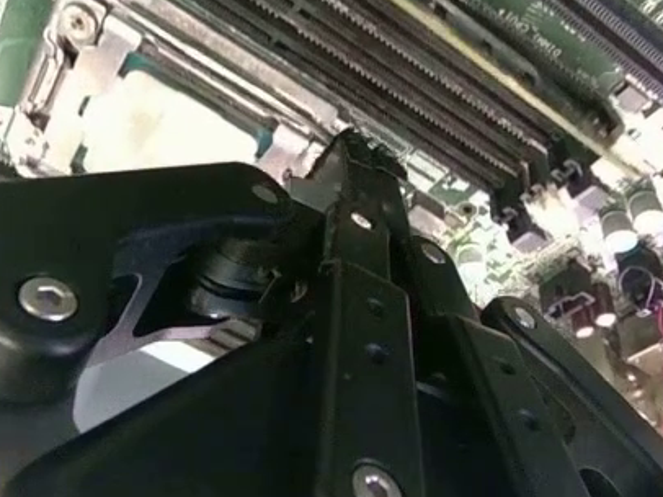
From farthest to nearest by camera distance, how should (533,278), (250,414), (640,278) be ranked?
1. (533,278)
2. (640,278)
3. (250,414)

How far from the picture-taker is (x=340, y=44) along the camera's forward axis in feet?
0.491

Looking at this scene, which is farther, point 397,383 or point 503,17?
point 503,17

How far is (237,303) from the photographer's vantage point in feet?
0.366

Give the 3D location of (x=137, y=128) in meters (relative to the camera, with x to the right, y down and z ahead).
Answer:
(-0.052, -0.032, 0.169)

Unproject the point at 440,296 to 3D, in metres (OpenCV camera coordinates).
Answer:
(0.018, 0.008, 0.111)

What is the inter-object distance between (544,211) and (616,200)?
28mm

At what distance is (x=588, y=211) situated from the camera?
0.165m

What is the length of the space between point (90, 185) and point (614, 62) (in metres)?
0.119

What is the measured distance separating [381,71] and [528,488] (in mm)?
107

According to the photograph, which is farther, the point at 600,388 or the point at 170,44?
the point at 170,44

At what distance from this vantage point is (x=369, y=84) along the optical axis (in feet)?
0.521

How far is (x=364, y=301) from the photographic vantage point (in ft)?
0.299

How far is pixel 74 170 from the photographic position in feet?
0.604

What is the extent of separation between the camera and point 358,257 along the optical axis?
108mm

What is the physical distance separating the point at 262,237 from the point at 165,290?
1.8 cm

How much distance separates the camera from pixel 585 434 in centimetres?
10.0

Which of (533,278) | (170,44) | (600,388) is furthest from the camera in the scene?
(533,278)

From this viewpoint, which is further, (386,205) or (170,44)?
(170,44)

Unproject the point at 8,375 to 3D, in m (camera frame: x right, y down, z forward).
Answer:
(-0.034, 0.013, 0.067)

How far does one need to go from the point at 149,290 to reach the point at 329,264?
2.7cm

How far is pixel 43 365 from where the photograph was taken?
0.067 m

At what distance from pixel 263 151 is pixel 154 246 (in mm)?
85
